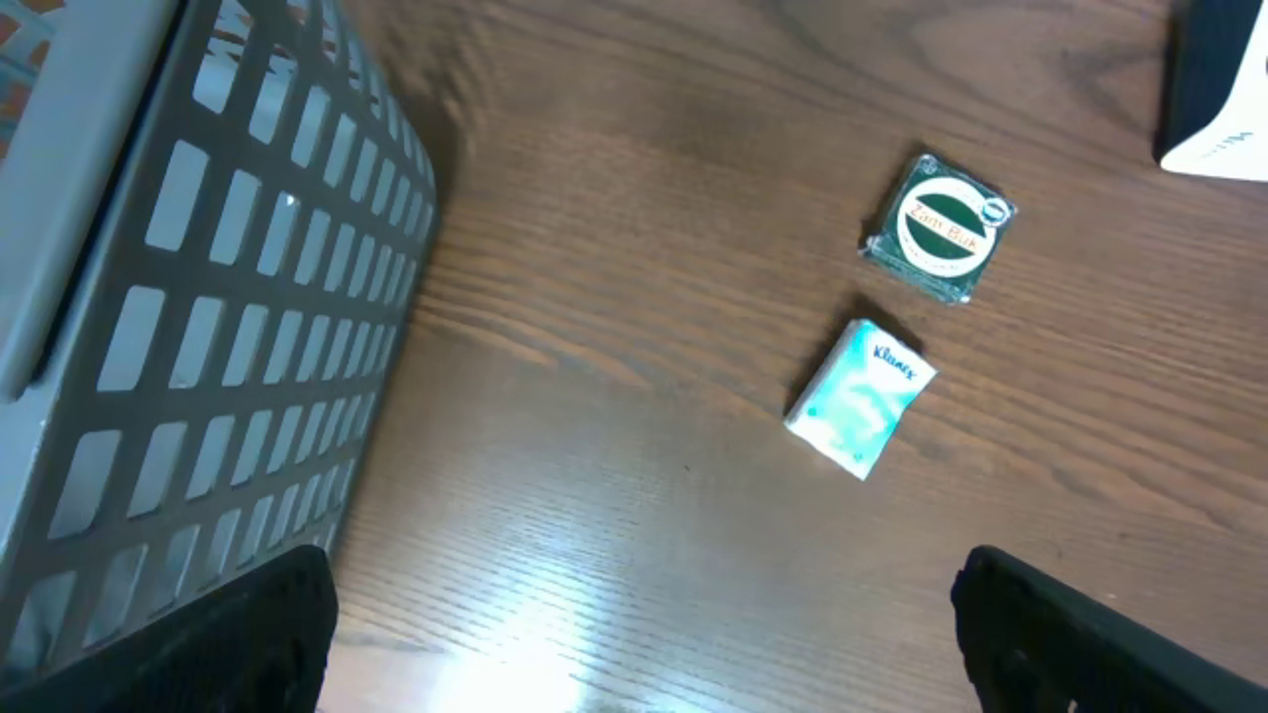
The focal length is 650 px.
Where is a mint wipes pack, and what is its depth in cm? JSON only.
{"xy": [874, 375], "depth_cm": 34.8}
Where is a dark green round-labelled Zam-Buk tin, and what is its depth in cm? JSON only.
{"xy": [948, 216], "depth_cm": 35.8}
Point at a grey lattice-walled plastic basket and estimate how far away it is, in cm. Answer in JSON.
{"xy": [218, 181], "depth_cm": 16.9}
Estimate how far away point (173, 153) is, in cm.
15.0
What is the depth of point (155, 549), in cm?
18.7
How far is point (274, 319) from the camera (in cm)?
22.0
